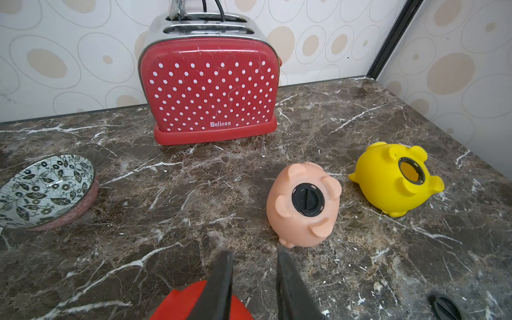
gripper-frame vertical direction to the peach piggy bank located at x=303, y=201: Down.
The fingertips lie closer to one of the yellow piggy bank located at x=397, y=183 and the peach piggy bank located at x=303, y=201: the peach piggy bank.
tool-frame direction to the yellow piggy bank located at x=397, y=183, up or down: Down.
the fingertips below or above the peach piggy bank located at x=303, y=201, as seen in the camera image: Below.
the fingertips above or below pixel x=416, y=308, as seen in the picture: Above.
